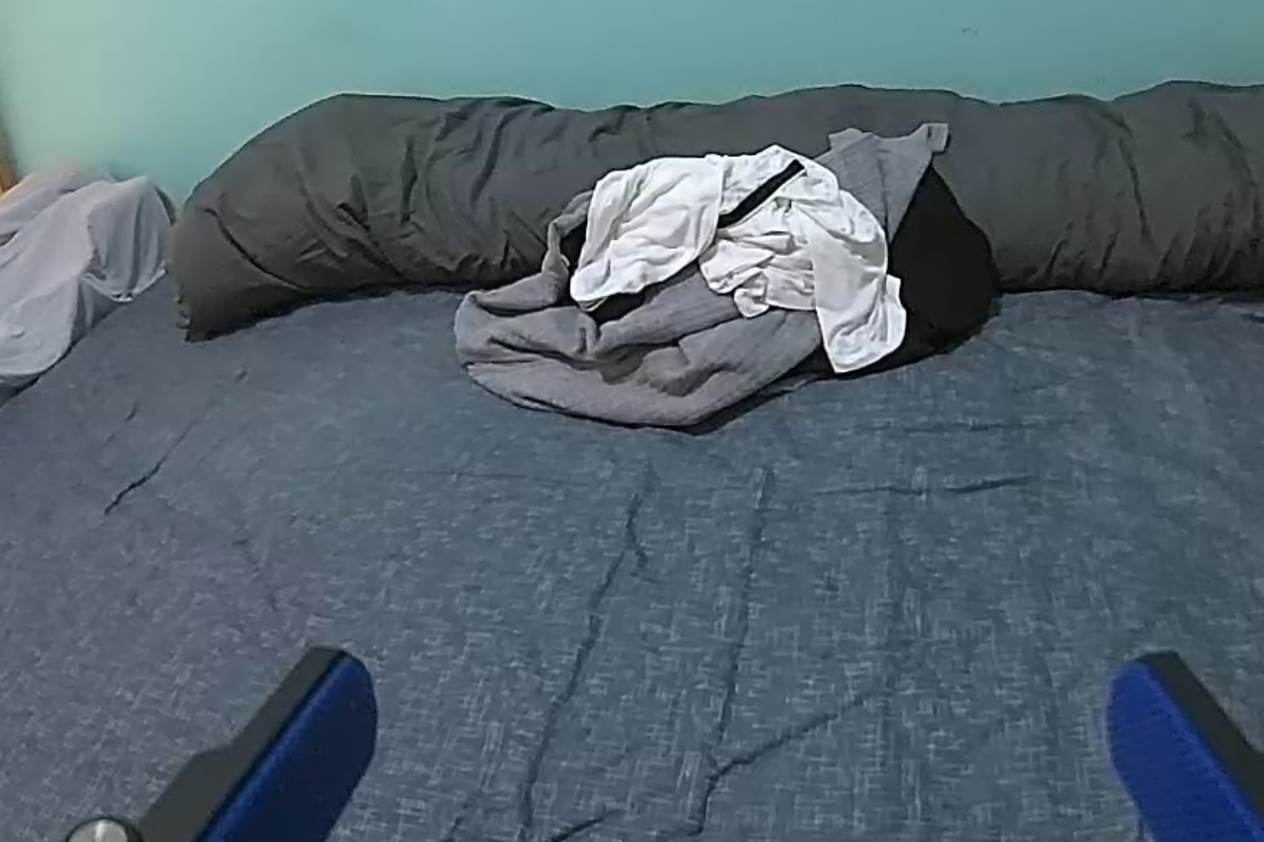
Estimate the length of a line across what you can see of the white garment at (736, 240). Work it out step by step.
Real size ≈ 30.6 cm
Opposite edges: (590, 203), (897, 282)
Size in pixels = sqrt((897 - 590)^2 + (282 - 203)^2) = 317 px
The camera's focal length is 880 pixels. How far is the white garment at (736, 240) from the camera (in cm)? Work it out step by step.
Distance from the camera = focal length * real size / size in pixels = 880 * 30.6 / 317 = 84.9 cm
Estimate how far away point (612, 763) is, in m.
0.464
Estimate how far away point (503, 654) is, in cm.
53.7
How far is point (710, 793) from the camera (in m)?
0.445
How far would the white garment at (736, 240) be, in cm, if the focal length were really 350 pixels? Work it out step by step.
Distance from the camera = focal length * real size / size in pixels = 350 * 30.6 / 317 = 33.8 cm
